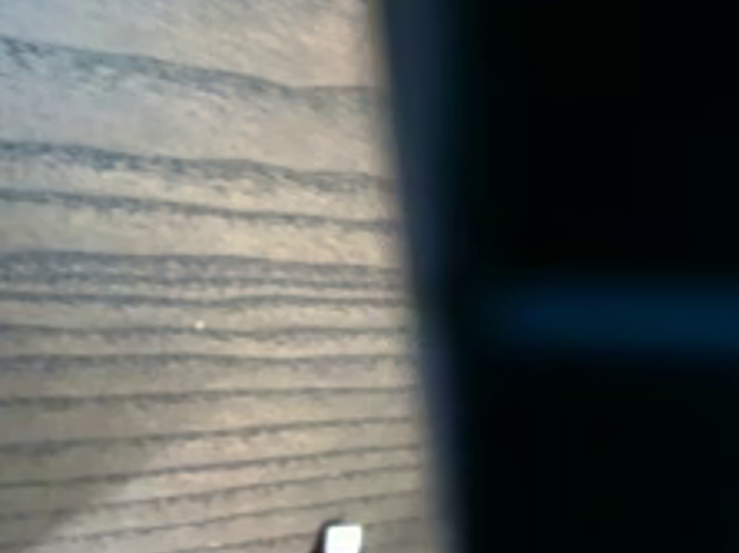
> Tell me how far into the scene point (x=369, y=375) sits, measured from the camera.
I'd say 24.7 cm.
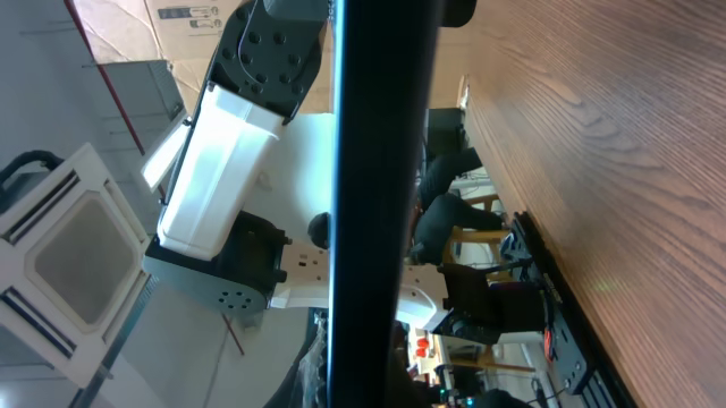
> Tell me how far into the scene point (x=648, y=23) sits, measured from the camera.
I'd say 29.8 cm.
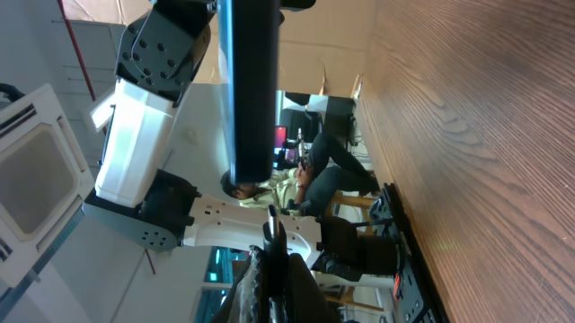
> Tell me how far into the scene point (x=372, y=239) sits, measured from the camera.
I'd say 47.0 cm.
